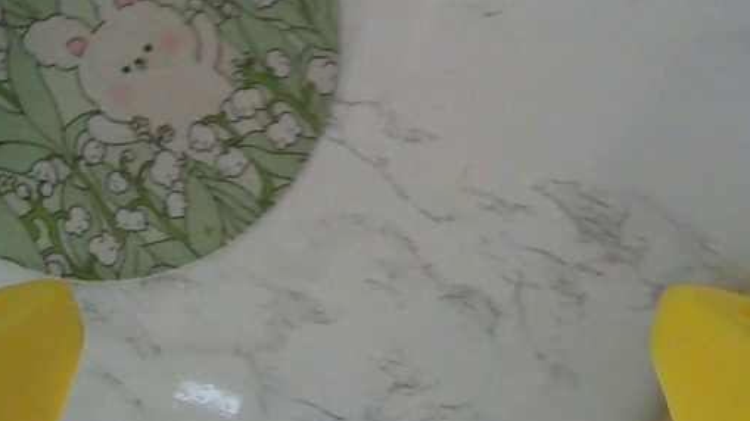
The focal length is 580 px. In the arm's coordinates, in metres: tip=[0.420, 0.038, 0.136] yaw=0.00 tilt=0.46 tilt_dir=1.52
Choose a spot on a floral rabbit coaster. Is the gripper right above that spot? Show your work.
Floral rabbit coaster: pixel (112, 36)
Where the gripper would land: (359, 196)
Error right in the picture ≈ -0.093 m
Error up in the picture ≈ 0.060 m
Picture right, in the arm's axes = (cos(yaw), sin(yaw)) = (cos(0.00), sin(0.00)) = (1.000, 0.000)
Picture up, in the arm's axes = (-sin(yaw), cos(yaw)) = (0.000, 1.000)
Move = error right × picture right + error up × picture up = -0.093 × (1.000, 0.000) + 0.060 × (0.000, 1.000) = (-0.093, 0.060) m
Target = tip + move = (0.420, 0.038) + (-0.093, 0.060) = (0.327, 0.098) m
Length of the move = √((-0.093)² + 0.060²) = 0.111 m
Lined up (within 0.02 m)? 0.111 ≥ 0.02, so no
